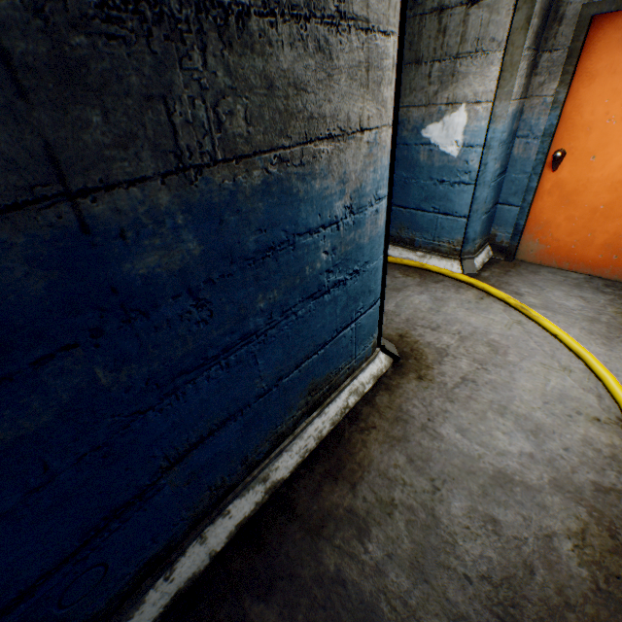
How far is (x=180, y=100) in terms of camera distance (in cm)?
78

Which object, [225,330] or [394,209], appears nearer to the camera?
[225,330]

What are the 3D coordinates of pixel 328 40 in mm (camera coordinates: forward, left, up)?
(1052, -61, 915)

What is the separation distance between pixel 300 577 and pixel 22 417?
129cm

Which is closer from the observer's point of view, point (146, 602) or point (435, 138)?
point (146, 602)

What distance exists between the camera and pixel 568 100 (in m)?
2.77

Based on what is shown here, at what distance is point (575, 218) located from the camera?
122 inches

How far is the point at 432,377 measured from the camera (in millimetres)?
2266

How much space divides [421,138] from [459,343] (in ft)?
6.87

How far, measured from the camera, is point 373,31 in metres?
1.19

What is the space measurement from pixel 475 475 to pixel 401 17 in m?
2.21

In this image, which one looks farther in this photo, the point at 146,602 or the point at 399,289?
the point at 399,289

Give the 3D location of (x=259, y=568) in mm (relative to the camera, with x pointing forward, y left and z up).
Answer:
(1408, 235, -1164)

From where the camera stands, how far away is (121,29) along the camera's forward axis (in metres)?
0.65

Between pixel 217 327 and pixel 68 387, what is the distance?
445mm

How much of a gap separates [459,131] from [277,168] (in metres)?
2.64

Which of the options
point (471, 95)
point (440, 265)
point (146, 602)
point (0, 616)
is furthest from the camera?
point (440, 265)

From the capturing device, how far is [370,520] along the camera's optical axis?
5.04 feet

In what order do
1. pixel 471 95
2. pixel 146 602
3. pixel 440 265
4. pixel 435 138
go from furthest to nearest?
1. pixel 440 265
2. pixel 435 138
3. pixel 471 95
4. pixel 146 602

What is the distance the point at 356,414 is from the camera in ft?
6.72

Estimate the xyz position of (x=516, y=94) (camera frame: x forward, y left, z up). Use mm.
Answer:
(2693, -1780, 1873)

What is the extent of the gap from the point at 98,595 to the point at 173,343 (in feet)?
3.12

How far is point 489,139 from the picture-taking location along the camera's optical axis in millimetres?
2783
